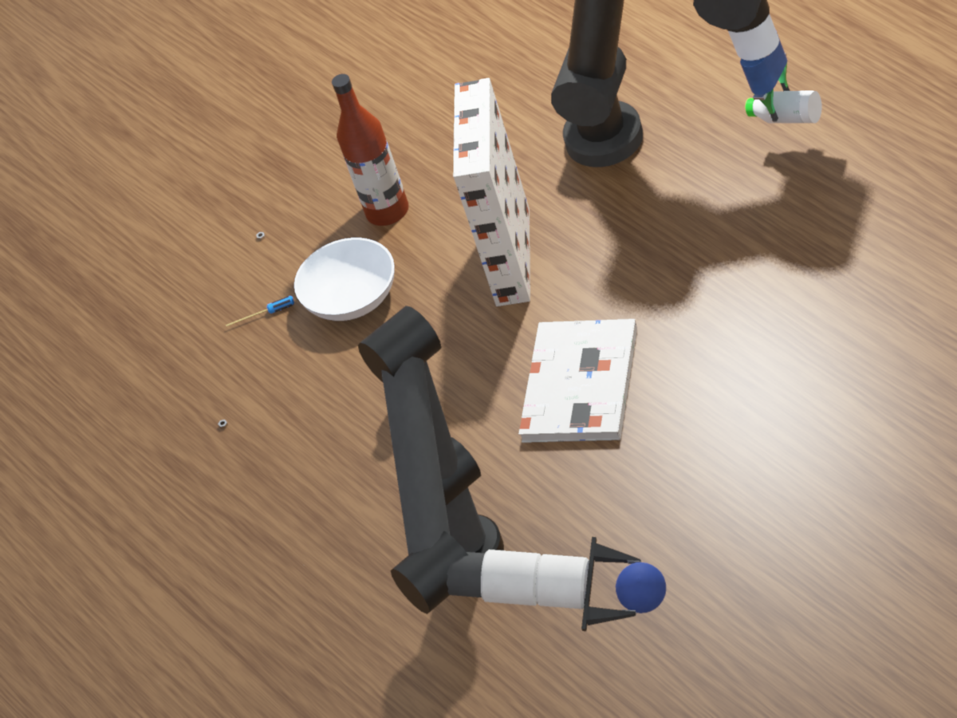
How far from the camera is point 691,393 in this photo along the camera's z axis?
13.687ft

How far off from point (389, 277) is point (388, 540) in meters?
0.53

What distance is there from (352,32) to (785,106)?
0.92 m

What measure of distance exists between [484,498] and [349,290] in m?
0.53

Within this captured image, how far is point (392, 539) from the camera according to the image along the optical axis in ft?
13.50

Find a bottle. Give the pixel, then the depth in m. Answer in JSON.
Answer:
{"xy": [368, 158], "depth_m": 4.453}

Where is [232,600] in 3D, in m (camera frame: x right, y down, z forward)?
(-0.371, 0.364, 4.109)

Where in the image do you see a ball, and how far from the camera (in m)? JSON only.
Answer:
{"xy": [640, 587], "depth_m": 3.536}

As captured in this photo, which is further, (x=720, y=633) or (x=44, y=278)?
(x=44, y=278)

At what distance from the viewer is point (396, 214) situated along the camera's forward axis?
4557 mm

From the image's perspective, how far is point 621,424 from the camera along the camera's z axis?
4.16m

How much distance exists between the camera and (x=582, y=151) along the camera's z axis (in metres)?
4.53

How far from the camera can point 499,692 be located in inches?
152.95

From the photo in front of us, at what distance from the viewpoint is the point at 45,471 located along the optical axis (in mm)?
4372

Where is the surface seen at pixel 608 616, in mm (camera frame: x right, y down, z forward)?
(170, 335, 3551)

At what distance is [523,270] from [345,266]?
328mm

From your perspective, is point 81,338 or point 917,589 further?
point 81,338

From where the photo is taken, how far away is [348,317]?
14.421 feet
